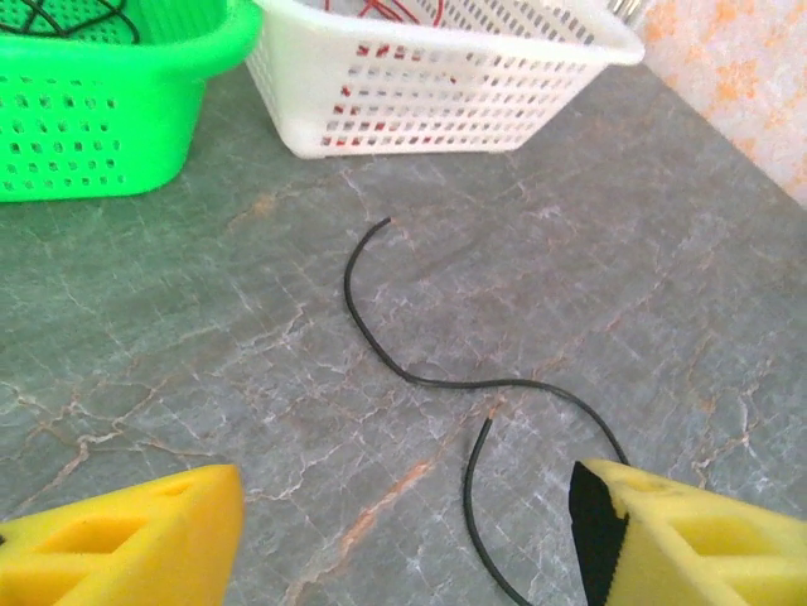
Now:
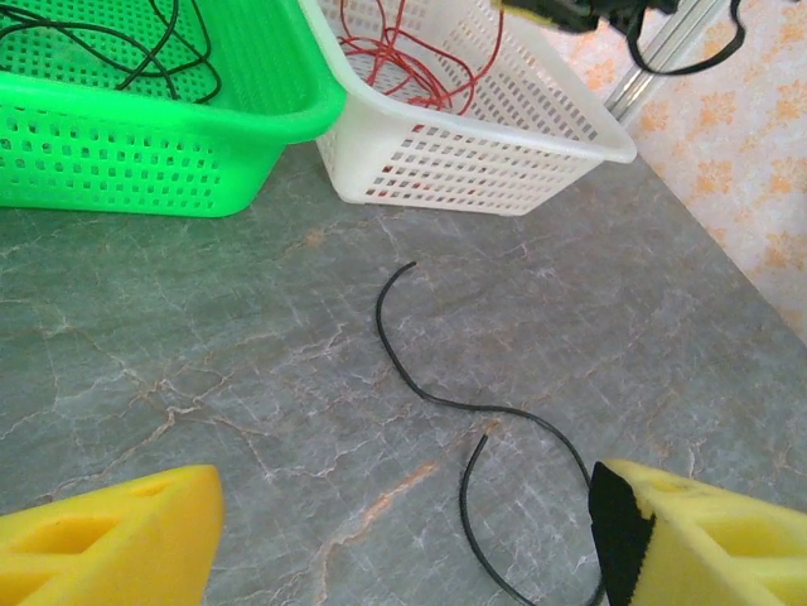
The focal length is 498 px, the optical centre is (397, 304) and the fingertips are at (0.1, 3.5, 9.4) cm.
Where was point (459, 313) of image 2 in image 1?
[448, 273]
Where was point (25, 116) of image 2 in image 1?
out of view
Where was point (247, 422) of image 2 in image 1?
[185, 442]
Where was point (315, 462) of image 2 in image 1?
[276, 481]
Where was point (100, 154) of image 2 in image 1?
out of view
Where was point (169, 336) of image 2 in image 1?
[80, 347]
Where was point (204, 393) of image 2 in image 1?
[128, 412]
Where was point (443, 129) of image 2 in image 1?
[396, 45]
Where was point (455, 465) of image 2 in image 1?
[456, 459]
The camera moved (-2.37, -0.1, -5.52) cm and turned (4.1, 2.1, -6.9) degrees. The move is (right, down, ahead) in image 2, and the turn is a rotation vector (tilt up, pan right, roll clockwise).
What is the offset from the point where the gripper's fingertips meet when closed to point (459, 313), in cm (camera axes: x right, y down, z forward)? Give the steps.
In image 1: (448, 273)
Lens distortion: small
With the camera's turn undone = (448, 273) rotated by (-4.1, -2.1, 6.9) degrees = (431, 314)
Parallax in x = 431 - 459 = -28 px
Pixels from centre = 431 - 397 = 34 px
Depth = (focal length * move right - pixels from centre * move ahead) / parallax = (498 * (-2.37) - 34 * (-5.52)) / (-28) = (-1180.26 - (-187.68)) / (-28) = -992.58 / (-28) = 35.4 cm
Right of the camera = (x - centre x) * depth / focal length = (459 - 397) * 35.4 / 498 = 4.4 cm
Down from the camera = (y - centre y) * depth / focal length = (313 - 304) * 35.4 / 498 = 0.6 cm
Offset = (right, down, depth) - fingertips = (4.4, 0.6, 35.4) - (0.1, 3.5, 9.4) = (4.3, -2.9, 26.0) cm
Between the fingers? no
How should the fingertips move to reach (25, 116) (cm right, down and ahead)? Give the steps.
In image 1: out of view, so can't triangulate
Depth by eye ~ 19.7 cm
Right of the camera ~ -14.9 cm
Down from the camera ~ -7.5 cm
Offset = (right, down, depth) - fingertips = (-14.9, -7.5, 19.7) - (0.1, 3.5, 9.4) = (-15.0, -11.0, 10.3) cm
Between the fingers? no
